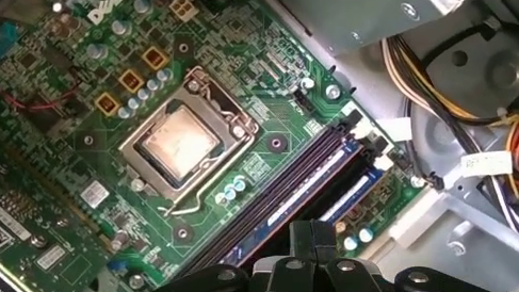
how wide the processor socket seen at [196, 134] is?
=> That'd be about 6.7 cm.
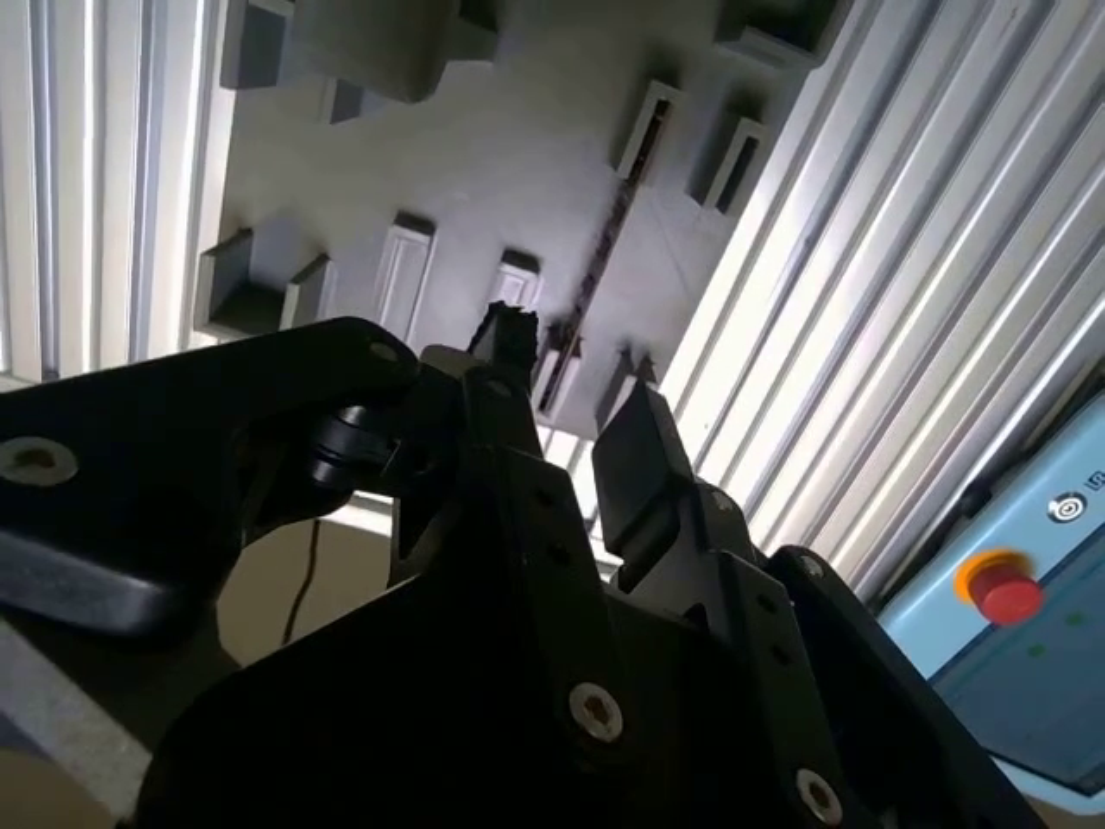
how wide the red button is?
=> That'd be about 3.1 cm.
